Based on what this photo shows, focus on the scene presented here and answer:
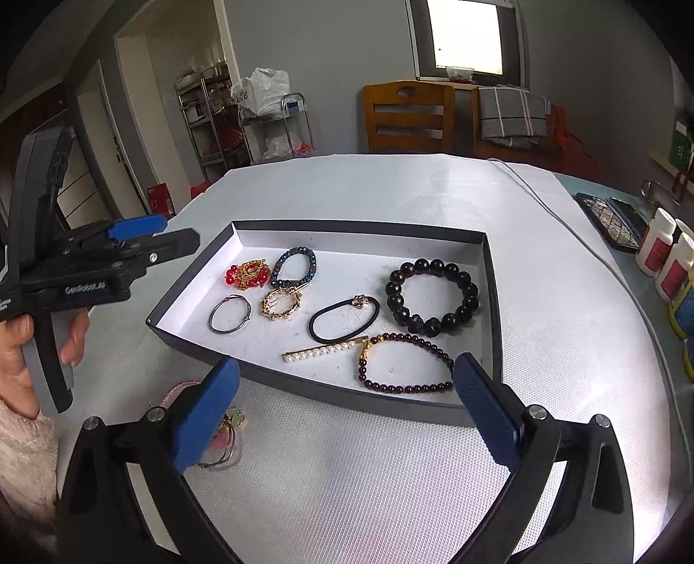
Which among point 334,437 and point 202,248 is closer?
point 334,437

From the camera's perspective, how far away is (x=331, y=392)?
150 millimetres

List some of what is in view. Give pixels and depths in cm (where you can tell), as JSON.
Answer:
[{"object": "shallow dark tray", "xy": [492, 303], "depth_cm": 17.4}, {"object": "white-covered counter", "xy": [390, 191], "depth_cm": 39.3}, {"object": "pearl hair pin", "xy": [323, 349], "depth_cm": 20.5}, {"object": "large black bead bracelet", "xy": [433, 297]}, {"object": "pale fuzzy sleeve", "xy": [21, 460]}]

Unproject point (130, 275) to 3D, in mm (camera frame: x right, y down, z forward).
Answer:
(-115, -5, 110)

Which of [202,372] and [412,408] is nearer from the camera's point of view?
[412,408]

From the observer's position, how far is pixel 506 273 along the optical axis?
0.24 metres

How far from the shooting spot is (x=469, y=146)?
95.2 cm

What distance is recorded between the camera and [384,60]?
0.88m

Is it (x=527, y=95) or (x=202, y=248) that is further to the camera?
(x=527, y=95)

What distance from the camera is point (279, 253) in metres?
0.31

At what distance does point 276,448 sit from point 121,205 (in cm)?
350.0

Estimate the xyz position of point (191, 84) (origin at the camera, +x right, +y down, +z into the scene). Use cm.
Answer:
(-134.7, -177.2, 156.8)

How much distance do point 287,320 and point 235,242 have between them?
15.3 centimetres

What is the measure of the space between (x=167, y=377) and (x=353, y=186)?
383 mm

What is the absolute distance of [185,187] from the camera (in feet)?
6.82

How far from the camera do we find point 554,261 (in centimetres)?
23.7

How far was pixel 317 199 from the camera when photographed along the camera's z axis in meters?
0.41

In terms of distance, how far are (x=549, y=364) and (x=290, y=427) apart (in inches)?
8.15
